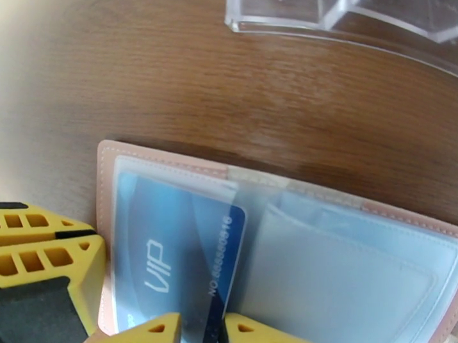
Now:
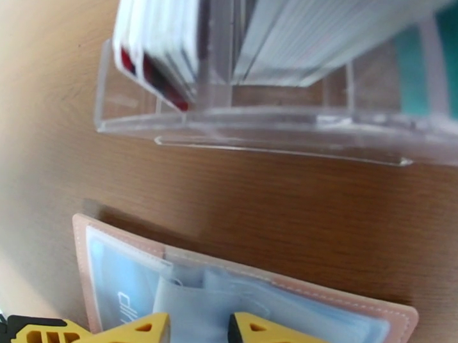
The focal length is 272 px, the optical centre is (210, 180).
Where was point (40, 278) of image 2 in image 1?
hidden
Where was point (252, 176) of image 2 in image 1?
[350, 71]
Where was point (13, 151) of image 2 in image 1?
[14, 78]
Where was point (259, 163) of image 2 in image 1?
[357, 59]
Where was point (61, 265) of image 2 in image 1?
[64, 204]
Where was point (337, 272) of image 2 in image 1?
[432, 185]
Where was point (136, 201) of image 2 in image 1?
[193, 101]
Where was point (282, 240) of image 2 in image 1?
[382, 144]
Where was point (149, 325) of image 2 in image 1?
on the gripper
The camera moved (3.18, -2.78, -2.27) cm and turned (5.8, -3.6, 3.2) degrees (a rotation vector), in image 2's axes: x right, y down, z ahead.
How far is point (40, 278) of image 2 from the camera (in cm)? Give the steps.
Same point in image 1: hidden, so can't triangulate
Estimated depth ≈ 18.4 cm
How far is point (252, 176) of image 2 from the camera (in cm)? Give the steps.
Same point in image 1: (350, 71)
Lens distortion: too large to triangulate
Estimated depth ≈ 9.3 cm
